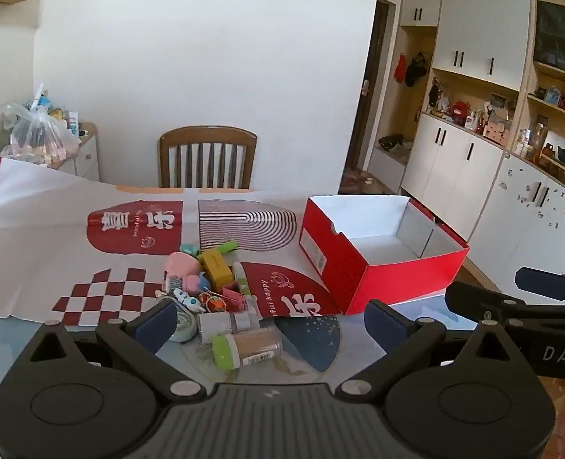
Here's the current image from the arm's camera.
pixel (158, 59) distance from viewpoint ... 104.2 cm
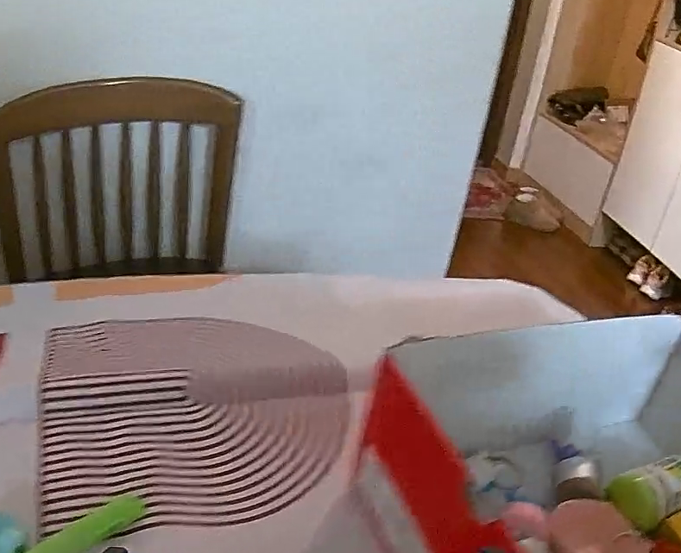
pixel (84, 308) distance from viewpoint ... 52.6 cm
